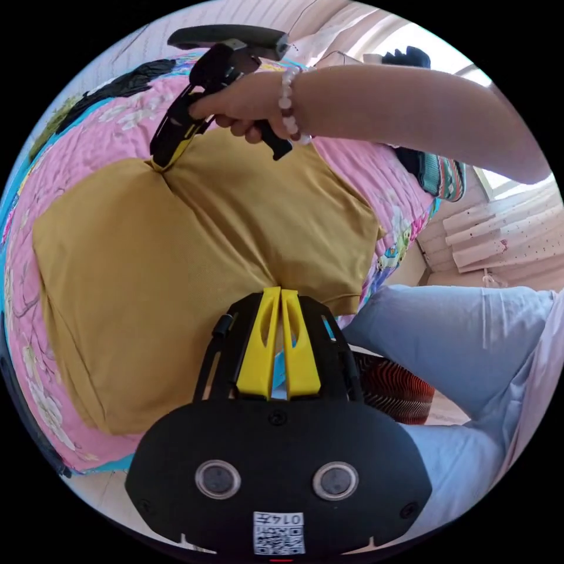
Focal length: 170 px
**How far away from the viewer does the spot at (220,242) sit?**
159 millimeters.

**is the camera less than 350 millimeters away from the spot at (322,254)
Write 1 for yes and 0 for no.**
1

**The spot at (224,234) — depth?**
163 millimeters.

